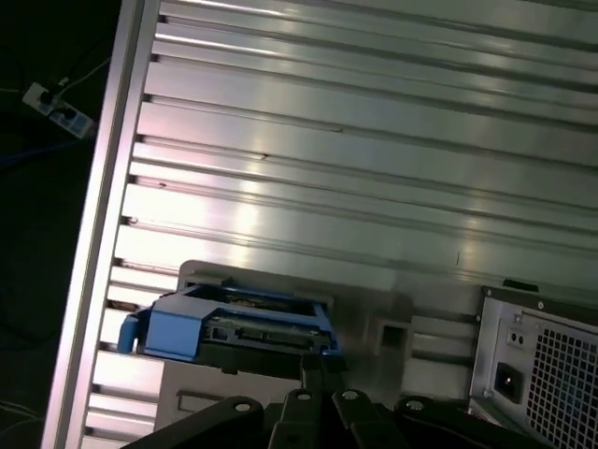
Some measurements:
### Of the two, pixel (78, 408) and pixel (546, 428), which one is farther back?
Between pixel (78, 408) and pixel (546, 428), the more distant from the lens is pixel (78, 408).

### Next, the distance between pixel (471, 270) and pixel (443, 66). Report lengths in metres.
The actual distance between pixel (471, 270) and pixel (443, 66) is close to 0.199m.

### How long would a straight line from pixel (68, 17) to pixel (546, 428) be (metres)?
Straight-line distance, pixel (68, 17) to pixel (546, 428): 1.577m.

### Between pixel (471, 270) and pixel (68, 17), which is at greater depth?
In terms of distance to the camera, between pixel (471, 270) and pixel (68, 17) the larger belongs to pixel (68, 17).

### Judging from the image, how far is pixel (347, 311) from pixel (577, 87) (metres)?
Between pixel (347, 311) and pixel (577, 87), the distance is 0.314m.

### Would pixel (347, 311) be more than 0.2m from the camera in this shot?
Yes.

